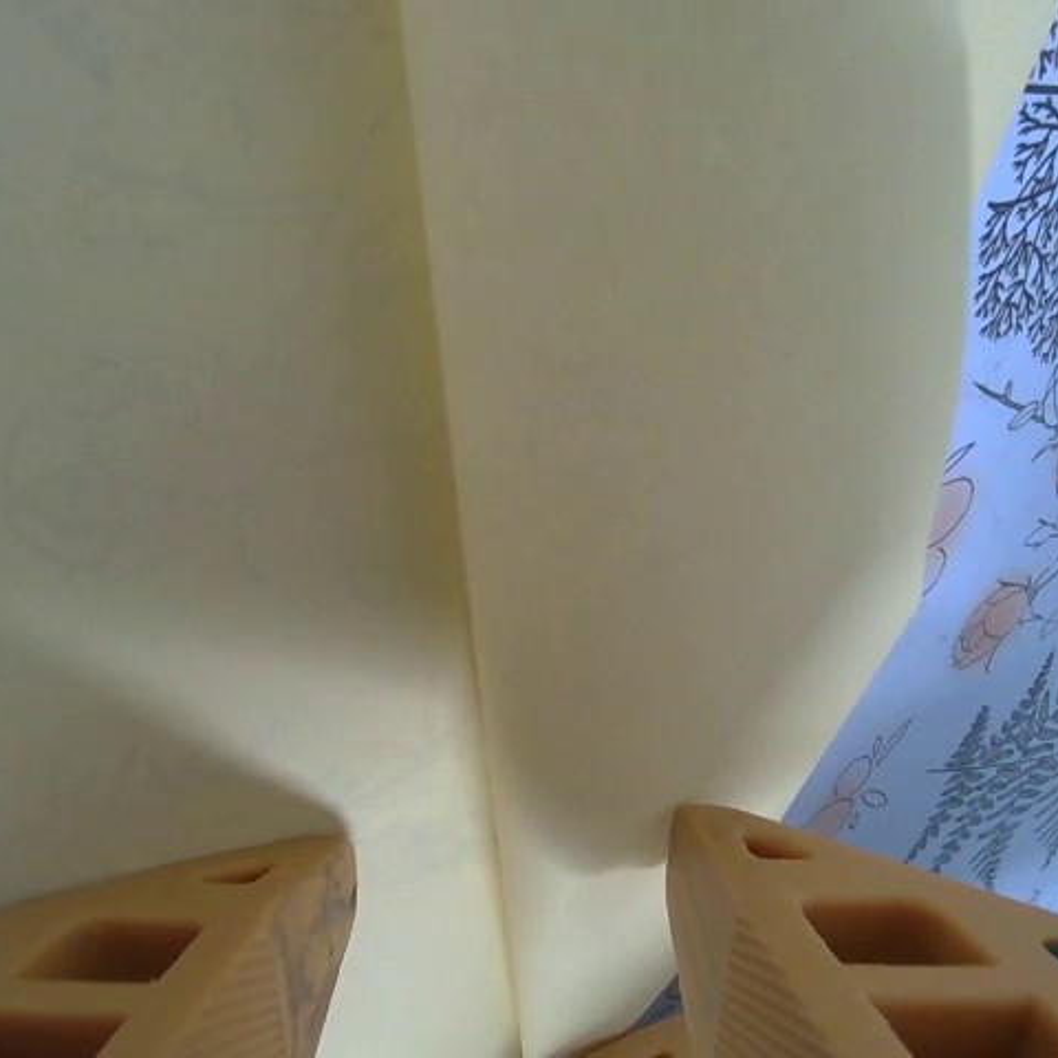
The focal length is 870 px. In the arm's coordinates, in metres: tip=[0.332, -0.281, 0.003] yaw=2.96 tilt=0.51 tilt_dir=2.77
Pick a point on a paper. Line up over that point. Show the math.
Paper: pixel (1010, 759)
Where the gripper would land: (463, 808)
Gap right in the image: about 0.133 m
Gap up in the image: about -0.062 m, ignoring height (the point only appears above the landing spot because of the viewpoint)
Image right, in the arm's axes = (cos(yaw), sin(yaw)) = (cos(2.96), sin(2.96)) = (-0.984, 0.181)
Image up, in the arm's axes = (-sin(yaw), cos(yaw)) = (-0.181, -0.984)
Move = gap right * image right + gap up * image up = 0.133 * (-0.984, 0.181) + (-0.062) * (-0.181, -0.984) = (-0.120, 0.085) m
New position = tip + move = (0.332, -0.281) + (-0.120, 0.085) = (0.212, -0.196) m
Length of the move = sqrt((-0.120)^2 + 0.085^2) = 0.147 m
Lined up before moving (within 0.02 m)? 0.147 >= 0.02, so no
